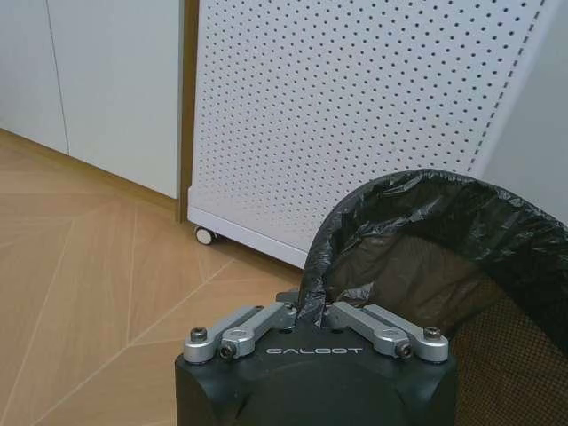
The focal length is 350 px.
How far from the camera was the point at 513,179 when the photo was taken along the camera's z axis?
960 mm

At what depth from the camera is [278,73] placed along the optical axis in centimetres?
60.0

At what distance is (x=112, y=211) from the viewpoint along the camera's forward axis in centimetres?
92.3

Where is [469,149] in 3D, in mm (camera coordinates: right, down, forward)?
(271, -103, 516)

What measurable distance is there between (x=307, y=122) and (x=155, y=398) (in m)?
0.494

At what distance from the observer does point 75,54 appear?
0.832 m

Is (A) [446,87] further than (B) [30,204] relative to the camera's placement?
No

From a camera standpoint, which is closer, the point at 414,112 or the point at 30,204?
the point at 414,112

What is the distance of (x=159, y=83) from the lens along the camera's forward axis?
29.65 inches

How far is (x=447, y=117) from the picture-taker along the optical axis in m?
0.511

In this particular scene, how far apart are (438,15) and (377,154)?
0.685 feet

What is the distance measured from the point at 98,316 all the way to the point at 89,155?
1.737 ft

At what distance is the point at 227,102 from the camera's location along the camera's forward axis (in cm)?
66.8

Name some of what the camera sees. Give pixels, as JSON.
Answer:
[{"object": "bin", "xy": [444, 266]}]

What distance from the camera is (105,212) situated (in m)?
0.913

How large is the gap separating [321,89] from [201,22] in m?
0.264

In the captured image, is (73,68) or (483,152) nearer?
(483,152)

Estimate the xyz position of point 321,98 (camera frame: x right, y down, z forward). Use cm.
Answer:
(6.0, -20.0, 58.3)
